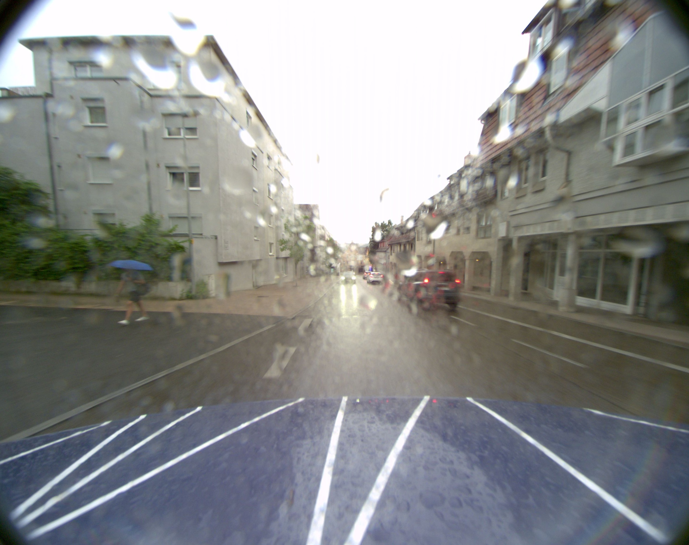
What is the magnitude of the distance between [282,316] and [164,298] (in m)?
5.60

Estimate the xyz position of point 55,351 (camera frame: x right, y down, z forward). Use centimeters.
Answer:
(-582, 152, 484)

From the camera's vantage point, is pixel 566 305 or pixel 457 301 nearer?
pixel 457 301

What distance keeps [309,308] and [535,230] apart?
1071 cm

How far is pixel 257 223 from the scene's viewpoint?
18.9m

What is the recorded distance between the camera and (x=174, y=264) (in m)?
10.5

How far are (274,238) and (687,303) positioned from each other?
2516 centimetres

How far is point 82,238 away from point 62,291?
2.60m

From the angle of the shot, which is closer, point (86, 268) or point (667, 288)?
point (667, 288)

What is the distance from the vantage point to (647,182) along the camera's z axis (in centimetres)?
665

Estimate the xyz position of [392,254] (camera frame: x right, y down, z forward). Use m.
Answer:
(9.46, -4.29, 48.89)

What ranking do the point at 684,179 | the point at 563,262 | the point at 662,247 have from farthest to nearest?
1. the point at 563,262
2. the point at 662,247
3. the point at 684,179

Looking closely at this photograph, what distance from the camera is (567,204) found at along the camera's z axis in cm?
888

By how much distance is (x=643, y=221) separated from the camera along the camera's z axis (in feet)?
22.7

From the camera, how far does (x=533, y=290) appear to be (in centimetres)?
1614

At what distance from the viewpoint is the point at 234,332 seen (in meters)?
6.77

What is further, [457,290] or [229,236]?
[229,236]

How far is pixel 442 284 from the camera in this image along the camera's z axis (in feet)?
28.7

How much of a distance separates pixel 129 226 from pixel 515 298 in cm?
2018

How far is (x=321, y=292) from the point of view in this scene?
18.4m

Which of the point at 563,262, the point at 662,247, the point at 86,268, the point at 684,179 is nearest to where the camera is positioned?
the point at 684,179

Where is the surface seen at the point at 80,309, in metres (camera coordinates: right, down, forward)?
(-9.62, 1.23, 8.77)

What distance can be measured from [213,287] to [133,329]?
5646 mm
